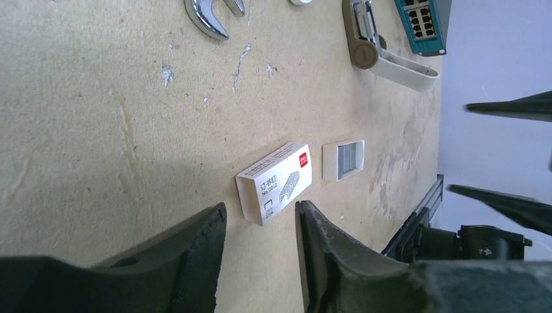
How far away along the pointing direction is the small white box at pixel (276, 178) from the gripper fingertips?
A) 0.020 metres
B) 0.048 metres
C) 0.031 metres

A

